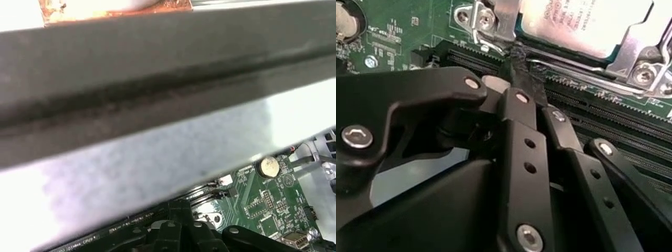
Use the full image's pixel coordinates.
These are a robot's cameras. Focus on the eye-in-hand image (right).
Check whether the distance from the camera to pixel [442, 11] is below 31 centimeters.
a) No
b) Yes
b
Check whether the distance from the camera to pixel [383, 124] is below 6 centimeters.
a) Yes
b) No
b
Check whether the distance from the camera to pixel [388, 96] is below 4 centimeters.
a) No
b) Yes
a
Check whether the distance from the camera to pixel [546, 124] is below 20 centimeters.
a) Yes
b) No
a
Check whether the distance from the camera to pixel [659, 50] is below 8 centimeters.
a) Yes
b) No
b
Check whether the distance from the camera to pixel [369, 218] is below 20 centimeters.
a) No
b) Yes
b
